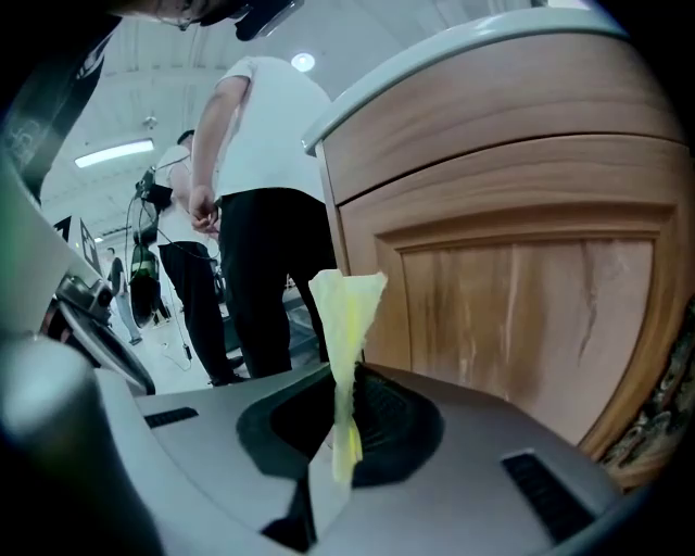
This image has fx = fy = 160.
Which of the spot at pixel 356,266 and the spot at pixel 418,206 is at the greater distance from the camera?
the spot at pixel 356,266
the depth at the spot at pixel 329,211?
15.2 centimeters
ok so the spot at pixel 476,168 and the spot at pixel 418,361, which one is further away from the camera in this shot
the spot at pixel 418,361
What's the camera's distance to the spot at pixel 311,338?
92.6 centimeters
Determine whether the spot at pixel 392,366 is positioned at a distance of less than 9 centimeters from the camera.
nope
how far the spot at pixel 311,338 from the spot at pixel 392,366
86.2 centimeters
